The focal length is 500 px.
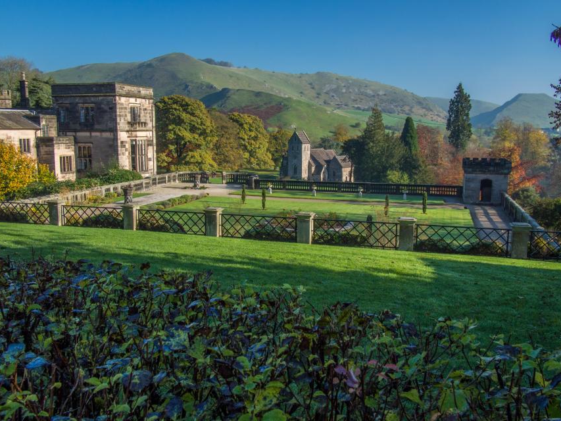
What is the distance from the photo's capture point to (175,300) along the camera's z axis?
5909mm

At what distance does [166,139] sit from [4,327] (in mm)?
53433

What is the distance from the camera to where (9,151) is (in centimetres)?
3007

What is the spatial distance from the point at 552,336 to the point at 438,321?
4367mm

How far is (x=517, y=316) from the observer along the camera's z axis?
9308 millimetres

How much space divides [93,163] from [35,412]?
143 feet

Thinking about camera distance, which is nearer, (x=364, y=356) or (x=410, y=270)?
(x=364, y=356)

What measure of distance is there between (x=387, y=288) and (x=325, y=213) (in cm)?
2057

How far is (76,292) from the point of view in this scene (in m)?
5.96

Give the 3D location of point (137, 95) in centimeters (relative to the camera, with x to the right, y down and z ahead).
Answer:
(-1301, -1047, 4530)

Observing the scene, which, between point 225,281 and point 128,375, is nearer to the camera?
point 128,375

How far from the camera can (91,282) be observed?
21.9 ft

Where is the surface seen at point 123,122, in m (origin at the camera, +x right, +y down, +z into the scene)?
(-13.76, -7.72, 43.90)

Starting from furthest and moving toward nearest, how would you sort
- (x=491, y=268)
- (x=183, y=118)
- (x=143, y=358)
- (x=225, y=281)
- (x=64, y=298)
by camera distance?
(x=183, y=118) → (x=491, y=268) → (x=225, y=281) → (x=64, y=298) → (x=143, y=358)

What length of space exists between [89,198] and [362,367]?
32.7 m

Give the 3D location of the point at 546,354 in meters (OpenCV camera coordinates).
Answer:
(2.28, 1.24, 4.28)

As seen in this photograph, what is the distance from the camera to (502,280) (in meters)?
12.1

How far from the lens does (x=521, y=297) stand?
1058cm

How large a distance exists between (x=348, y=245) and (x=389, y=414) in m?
15.4

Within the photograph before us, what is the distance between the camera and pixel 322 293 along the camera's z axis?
34.5ft

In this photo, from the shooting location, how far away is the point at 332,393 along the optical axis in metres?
3.86

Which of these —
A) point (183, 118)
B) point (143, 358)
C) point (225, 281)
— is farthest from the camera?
point (183, 118)

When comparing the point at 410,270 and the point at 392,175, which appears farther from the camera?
the point at 392,175
